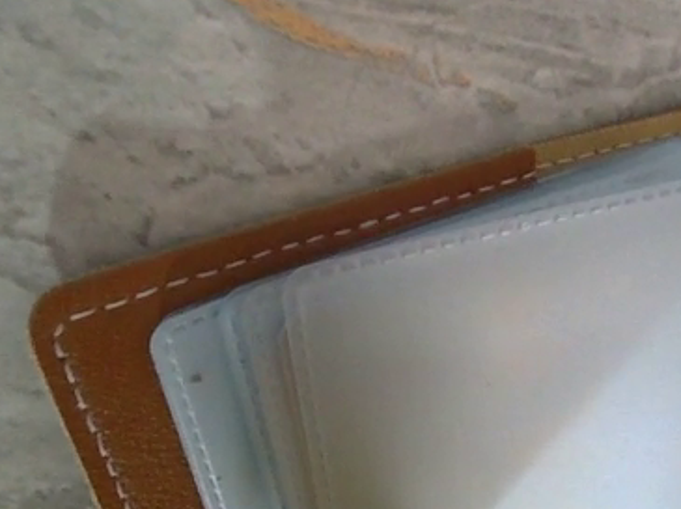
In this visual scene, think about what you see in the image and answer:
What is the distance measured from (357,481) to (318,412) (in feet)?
0.036

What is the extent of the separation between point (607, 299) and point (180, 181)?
5.2 cm

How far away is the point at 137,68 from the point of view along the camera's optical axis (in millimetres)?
70

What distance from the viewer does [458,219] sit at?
82mm

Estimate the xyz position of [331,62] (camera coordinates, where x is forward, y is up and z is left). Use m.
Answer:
(0.076, 0.019, 0.001)

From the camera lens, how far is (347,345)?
79mm

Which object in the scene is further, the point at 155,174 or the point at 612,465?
the point at 612,465

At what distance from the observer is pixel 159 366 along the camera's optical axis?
0.246 feet

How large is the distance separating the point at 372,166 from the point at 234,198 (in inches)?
0.61

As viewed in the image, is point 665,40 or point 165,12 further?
point 665,40

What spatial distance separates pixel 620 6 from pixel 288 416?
0.199 ft

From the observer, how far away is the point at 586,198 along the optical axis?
0.277 ft

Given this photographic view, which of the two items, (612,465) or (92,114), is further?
(612,465)

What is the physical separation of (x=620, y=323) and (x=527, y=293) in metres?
0.015

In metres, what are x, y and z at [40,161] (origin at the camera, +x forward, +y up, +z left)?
(0.070, 0.008, 0.028)

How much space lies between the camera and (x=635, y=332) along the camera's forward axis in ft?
0.300

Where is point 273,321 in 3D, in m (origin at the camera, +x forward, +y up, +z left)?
(0.076, -0.007, 0.007)

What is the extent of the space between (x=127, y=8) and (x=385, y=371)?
0.044 m

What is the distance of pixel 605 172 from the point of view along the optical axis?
8.7cm

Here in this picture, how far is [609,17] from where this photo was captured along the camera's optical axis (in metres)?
0.086

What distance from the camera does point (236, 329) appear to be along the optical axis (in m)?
0.076
